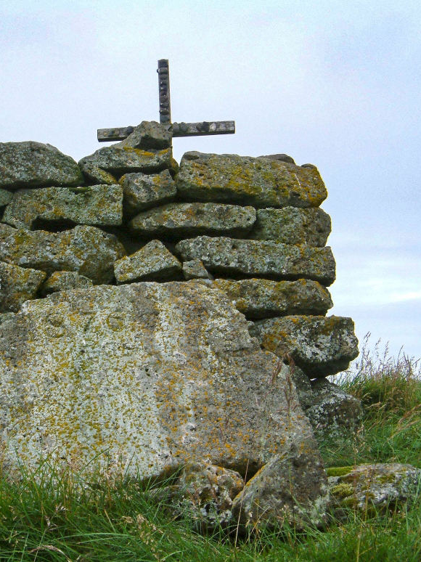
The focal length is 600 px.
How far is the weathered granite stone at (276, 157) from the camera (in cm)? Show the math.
Opposite edges: (259, 156), (295, 163)
Actual span ≈ 31.5 cm
Apparent span = √((295 − 259)² + (163 − 156)²) = 37 px
Depth = focal length × actual span ÷ apparent span = 600 × 31.5 ÷ 37 = 510.8 cm
